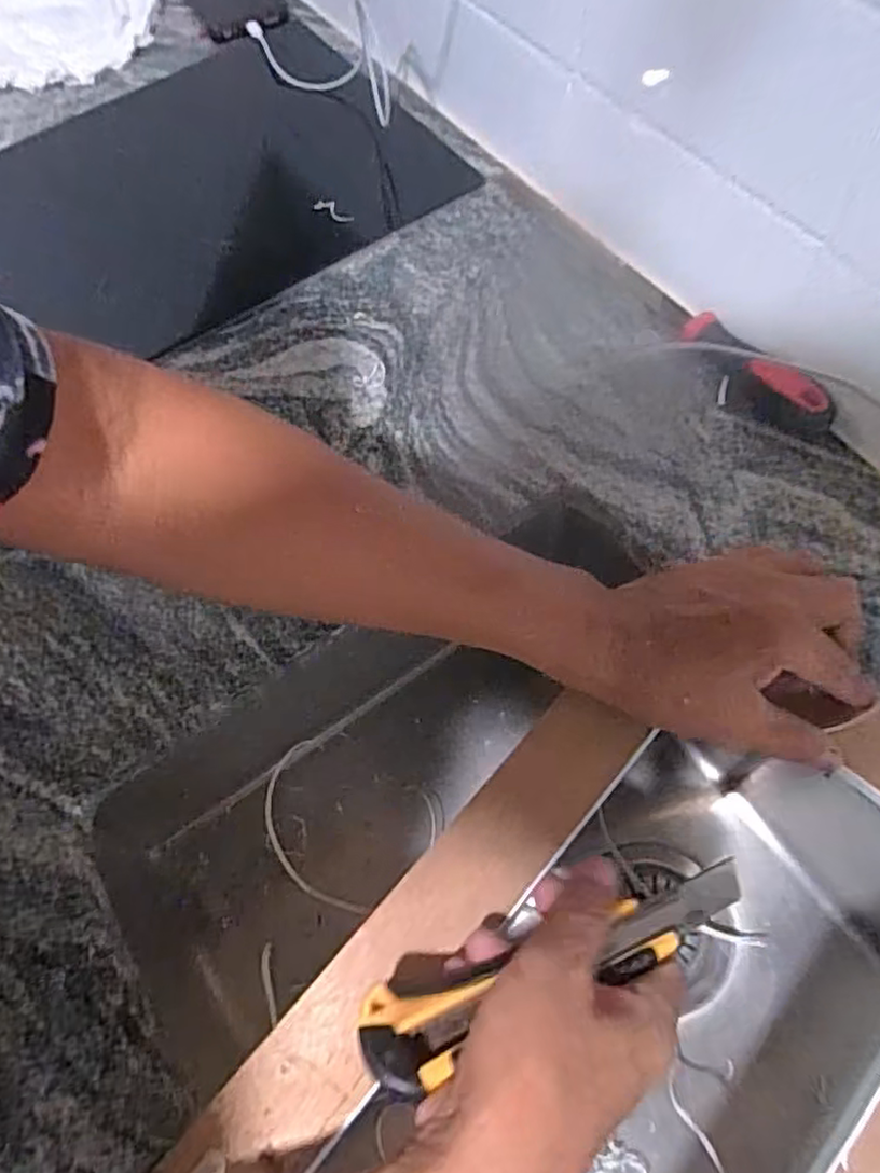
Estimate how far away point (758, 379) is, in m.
0.423
